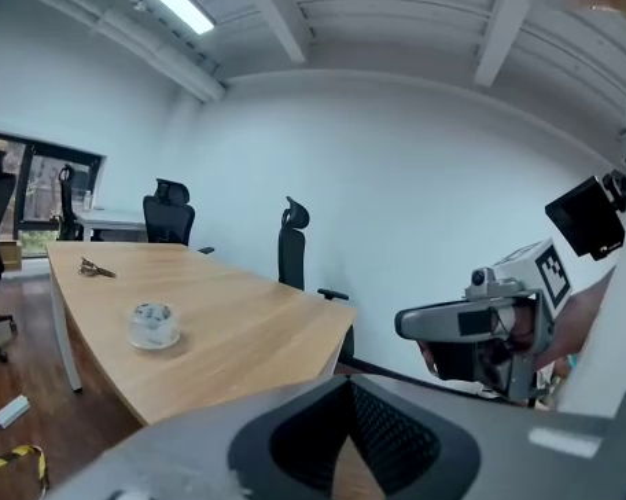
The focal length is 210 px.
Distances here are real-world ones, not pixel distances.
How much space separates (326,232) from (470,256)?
1.137m

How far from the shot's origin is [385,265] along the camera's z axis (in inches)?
59.34

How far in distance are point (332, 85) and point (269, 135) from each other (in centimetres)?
76.0

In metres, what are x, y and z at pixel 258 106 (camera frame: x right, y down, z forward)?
(-0.597, -1.512, 1.980)

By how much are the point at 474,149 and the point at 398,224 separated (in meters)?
0.889

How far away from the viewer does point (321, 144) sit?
1.718 meters

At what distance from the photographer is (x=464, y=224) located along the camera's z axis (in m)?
1.298

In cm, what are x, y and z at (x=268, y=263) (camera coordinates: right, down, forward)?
(-40.3, 11.5, 186.3)

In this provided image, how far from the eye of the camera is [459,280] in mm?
1298

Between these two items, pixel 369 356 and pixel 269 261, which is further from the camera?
pixel 269 261

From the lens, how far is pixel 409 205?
145.3 centimetres

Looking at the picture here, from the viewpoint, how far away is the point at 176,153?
2351mm

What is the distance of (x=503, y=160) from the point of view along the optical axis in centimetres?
118.2

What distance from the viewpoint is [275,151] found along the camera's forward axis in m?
1.876

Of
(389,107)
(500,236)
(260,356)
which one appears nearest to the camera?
(260,356)

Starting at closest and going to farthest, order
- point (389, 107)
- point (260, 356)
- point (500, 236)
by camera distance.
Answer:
point (260, 356), point (500, 236), point (389, 107)

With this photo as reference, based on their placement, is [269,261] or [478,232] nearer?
[478,232]

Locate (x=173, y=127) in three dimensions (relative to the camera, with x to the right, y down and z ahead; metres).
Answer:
(-1.770, -1.553, 2.233)

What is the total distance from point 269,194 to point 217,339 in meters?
1.638

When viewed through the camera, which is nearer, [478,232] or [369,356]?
[478,232]

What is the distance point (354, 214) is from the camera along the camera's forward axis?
63.08 inches

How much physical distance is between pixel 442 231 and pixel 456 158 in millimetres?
601

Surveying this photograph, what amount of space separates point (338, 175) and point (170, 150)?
90.15 inches
